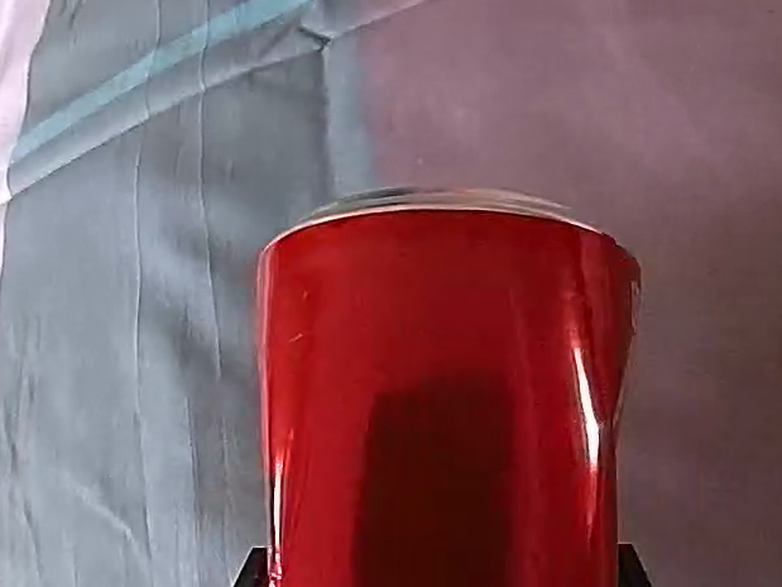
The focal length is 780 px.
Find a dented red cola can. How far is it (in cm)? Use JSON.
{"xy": [449, 547], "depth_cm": 8.1}
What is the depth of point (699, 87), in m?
0.156
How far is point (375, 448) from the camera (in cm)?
8.4
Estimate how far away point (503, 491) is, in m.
0.082
